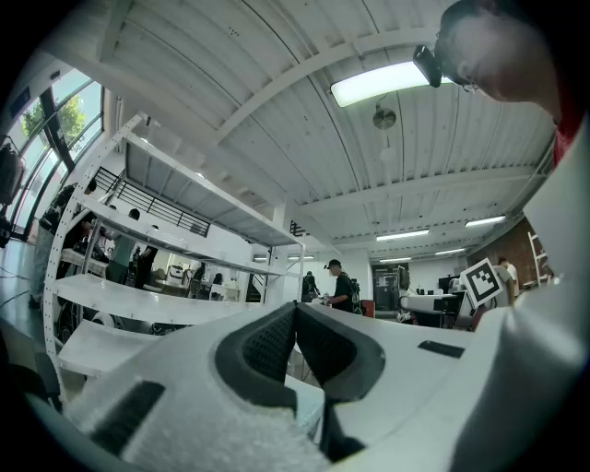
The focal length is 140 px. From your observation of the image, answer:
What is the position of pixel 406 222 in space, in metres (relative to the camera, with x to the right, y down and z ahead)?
(2.850, -0.305, 2.987)

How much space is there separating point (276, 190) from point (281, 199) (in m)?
0.198

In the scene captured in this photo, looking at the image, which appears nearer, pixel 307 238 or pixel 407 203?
pixel 407 203

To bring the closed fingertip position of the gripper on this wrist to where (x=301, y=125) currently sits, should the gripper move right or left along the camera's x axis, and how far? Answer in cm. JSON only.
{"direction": "right", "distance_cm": 7.6}

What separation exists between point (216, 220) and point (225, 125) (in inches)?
41.31

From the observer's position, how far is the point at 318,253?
5712mm

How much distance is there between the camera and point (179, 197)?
100.9cm

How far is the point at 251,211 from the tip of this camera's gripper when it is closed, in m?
1.131

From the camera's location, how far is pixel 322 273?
535.9cm

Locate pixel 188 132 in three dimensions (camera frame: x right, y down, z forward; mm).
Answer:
(-1198, -1159, 1125)

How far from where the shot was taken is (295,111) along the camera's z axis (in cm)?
118.1

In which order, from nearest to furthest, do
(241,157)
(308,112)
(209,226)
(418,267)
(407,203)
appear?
(308,112)
(241,157)
(407,203)
(418,267)
(209,226)

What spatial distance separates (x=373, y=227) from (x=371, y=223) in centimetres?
26.9

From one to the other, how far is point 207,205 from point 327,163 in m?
1.617

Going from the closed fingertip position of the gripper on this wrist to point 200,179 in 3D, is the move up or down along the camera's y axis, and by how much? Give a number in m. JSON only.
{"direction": "up", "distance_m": 0.421}

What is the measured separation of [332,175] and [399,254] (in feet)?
16.173

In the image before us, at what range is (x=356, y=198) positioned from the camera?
2.266 meters

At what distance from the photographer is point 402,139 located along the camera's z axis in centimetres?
123.8

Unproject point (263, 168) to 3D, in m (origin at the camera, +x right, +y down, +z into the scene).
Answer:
(-0.484, -1.028, 2.002)

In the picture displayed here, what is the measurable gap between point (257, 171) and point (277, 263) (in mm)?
1421

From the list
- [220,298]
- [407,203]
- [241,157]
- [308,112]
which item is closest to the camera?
[308,112]

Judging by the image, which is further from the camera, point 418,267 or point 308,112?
point 418,267

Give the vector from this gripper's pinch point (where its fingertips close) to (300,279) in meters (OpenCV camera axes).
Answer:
(0.060, 0.500, 1.534)

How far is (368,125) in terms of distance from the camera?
120.4 centimetres

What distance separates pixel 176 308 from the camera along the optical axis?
2.200 feet

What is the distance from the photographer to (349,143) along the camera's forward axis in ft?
4.803

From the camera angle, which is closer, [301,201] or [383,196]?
[383,196]
